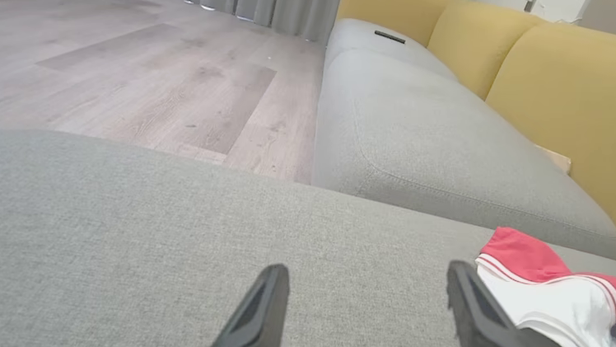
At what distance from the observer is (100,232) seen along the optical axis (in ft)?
0.91

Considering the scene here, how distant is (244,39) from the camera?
113.76 inches

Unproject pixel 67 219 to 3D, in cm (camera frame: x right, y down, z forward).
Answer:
(-15.9, 3.2, 28.6)

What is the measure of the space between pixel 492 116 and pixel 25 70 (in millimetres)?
1479

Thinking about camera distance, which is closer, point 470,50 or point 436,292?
point 436,292

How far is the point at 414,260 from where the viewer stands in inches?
12.79

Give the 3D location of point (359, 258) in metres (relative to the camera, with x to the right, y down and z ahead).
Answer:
(0.040, 0.066, 0.309)

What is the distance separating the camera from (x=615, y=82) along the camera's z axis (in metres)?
0.90

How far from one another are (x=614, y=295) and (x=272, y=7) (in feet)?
12.09

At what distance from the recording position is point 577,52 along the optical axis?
110.1 centimetres

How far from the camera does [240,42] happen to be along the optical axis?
2.81 metres

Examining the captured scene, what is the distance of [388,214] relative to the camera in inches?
16.17

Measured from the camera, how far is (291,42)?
329.9 cm

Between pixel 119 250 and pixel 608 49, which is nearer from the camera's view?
pixel 119 250

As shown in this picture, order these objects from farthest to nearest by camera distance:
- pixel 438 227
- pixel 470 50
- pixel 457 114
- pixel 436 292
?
1. pixel 470 50
2. pixel 457 114
3. pixel 438 227
4. pixel 436 292

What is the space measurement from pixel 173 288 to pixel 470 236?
300 millimetres

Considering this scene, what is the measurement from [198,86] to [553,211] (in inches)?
58.07

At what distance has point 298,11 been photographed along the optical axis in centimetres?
362.5

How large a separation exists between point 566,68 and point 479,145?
59.3 cm

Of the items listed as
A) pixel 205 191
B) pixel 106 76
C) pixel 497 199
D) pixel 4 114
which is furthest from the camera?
pixel 106 76

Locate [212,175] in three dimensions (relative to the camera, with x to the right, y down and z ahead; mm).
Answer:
(-90, 4, 403)

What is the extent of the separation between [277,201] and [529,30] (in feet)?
4.87
